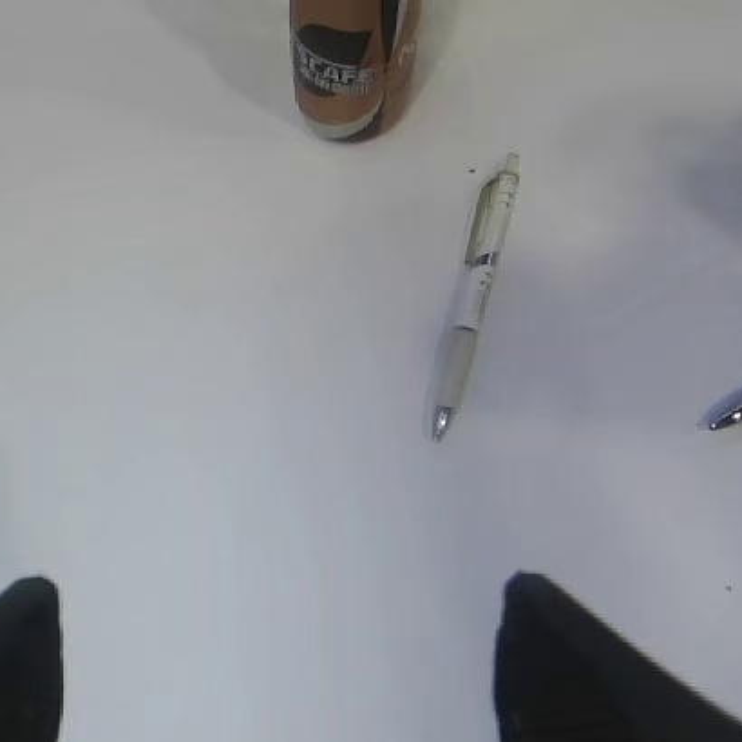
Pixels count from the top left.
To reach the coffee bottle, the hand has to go right.
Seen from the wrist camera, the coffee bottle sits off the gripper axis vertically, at 6.7 centimetres up.
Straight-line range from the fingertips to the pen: 32.0 centimetres.
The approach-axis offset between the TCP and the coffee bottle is 31.5 centimetres.
